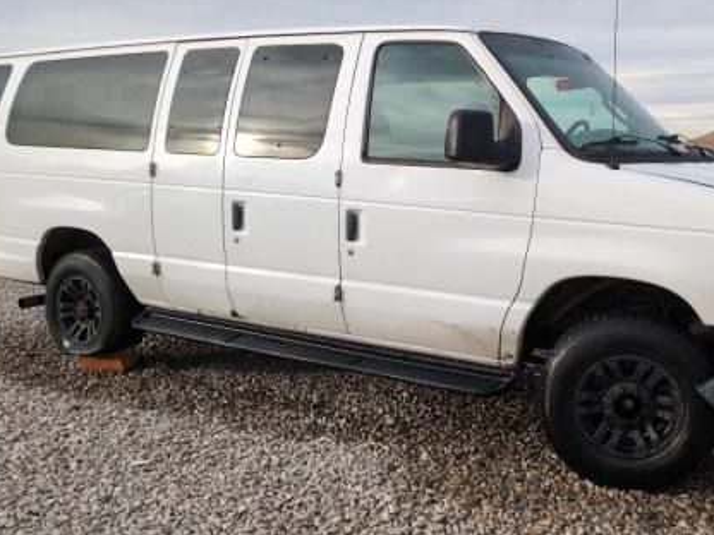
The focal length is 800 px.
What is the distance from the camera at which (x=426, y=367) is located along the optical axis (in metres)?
4.25

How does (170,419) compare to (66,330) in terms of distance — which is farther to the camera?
(66,330)

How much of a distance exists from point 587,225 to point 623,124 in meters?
0.97

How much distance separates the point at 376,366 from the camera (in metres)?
4.35

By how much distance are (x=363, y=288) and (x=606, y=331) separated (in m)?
1.34

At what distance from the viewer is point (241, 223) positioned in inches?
188

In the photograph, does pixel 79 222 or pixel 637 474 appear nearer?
pixel 637 474

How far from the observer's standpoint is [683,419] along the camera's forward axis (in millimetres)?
3544

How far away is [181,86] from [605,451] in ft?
10.9

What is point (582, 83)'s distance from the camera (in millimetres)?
4377

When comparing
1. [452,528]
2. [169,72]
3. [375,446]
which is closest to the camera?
[452,528]

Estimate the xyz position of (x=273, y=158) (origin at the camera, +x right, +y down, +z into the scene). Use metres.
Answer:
(-0.47, -0.62, 4.61)

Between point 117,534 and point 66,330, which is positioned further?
point 66,330

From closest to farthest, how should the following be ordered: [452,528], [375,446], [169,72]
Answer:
1. [452,528]
2. [375,446]
3. [169,72]

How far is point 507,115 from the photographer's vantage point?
3876 millimetres

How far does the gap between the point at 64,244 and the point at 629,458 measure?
4.17 metres

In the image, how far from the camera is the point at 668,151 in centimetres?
415

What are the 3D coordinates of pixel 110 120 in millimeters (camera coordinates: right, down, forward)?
(-1615, -968, 5420)

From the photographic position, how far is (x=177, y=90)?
16.8 ft

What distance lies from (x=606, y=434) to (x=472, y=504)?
2.36ft

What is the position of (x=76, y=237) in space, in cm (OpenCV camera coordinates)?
(-198, -21, 586)

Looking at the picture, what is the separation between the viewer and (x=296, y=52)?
4.65m

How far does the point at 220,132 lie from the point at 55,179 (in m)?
1.49
